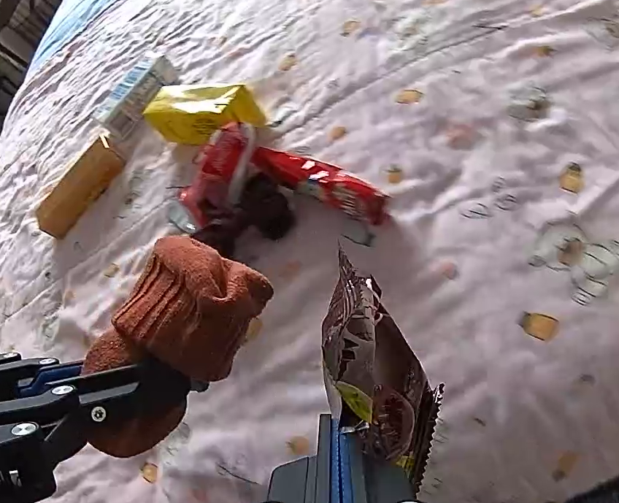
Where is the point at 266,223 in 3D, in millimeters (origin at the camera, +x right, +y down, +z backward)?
(-32, -21, -333)

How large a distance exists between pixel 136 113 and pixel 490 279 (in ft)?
1.449

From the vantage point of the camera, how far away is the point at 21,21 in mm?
1680

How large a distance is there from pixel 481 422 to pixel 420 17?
349 mm

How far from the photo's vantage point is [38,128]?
69.1 cm

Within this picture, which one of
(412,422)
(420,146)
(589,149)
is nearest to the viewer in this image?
(412,422)

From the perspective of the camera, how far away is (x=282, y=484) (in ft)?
0.291

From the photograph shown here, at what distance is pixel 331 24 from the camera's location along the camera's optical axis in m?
0.424

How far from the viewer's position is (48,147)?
0.631 m

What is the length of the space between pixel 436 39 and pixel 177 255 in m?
0.312

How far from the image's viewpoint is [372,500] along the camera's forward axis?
81 millimetres

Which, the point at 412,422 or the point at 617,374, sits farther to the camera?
the point at 617,374

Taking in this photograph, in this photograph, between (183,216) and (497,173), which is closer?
(497,173)

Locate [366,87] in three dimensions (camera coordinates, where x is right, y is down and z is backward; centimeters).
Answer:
(4.6, -14.1, -36.3)

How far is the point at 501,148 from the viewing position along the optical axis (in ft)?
0.933

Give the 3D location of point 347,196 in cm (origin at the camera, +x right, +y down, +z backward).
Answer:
(2.4, -3.6, -28.8)

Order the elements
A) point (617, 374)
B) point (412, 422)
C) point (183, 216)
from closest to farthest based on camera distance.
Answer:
point (412, 422) → point (617, 374) → point (183, 216)

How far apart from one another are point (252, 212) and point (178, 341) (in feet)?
0.627

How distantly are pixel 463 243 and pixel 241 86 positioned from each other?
0.224 metres

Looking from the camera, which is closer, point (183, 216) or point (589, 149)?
point (589, 149)

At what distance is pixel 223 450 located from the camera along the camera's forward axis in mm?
282

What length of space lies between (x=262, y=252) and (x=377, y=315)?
0.733ft

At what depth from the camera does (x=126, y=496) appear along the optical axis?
311 millimetres
